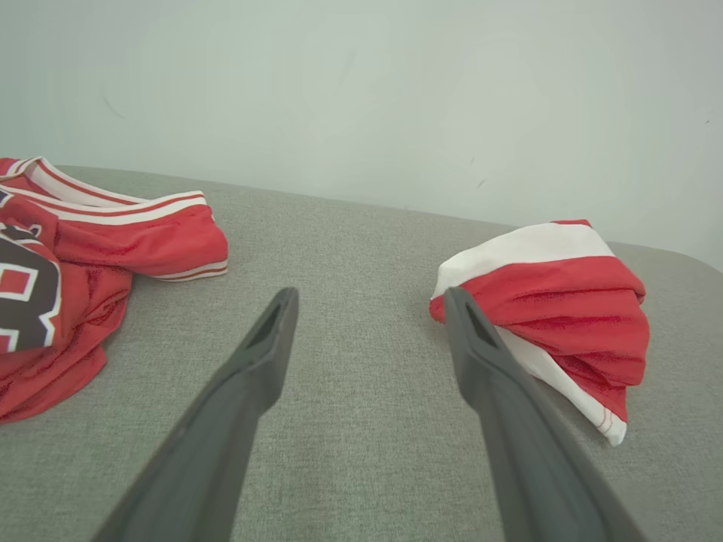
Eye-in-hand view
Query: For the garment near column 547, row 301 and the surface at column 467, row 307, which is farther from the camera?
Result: the garment near column 547, row 301
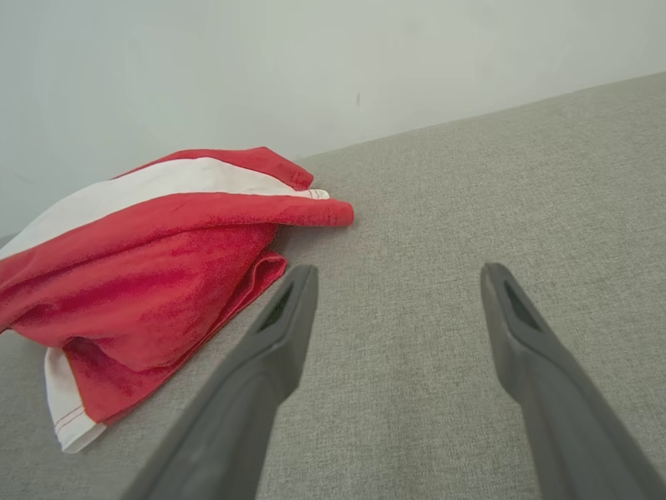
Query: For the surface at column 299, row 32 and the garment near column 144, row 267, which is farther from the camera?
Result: the surface at column 299, row 32
